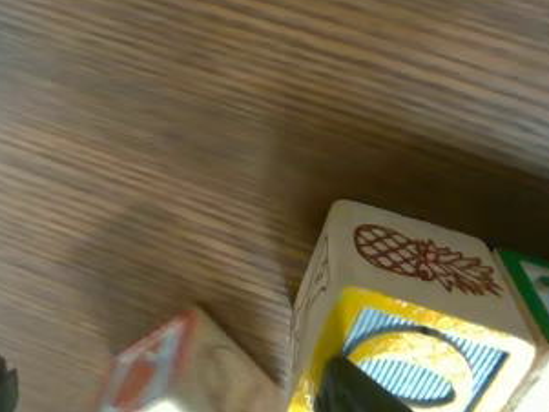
From the viewpoint of this shot, is the spot at pixel [393, 385] under 200 millimetres away? Answer yes or no.
Yes.
Distance of the spot at pixel [515, 392] from the lens? In millimetres, please. No need to be exact. Spell it out.
One hundred one millimetres.
depth of the spot at pixel [88, 329]
In millimetres, please. No need to be exact. Spell it out.
One hundred thirty-seven millimetres.
From the camera, how far is the spot at pixel [382, 61]? In millimetres, please. No need to be exact. Spell it out.
One hundred seven millimetres.
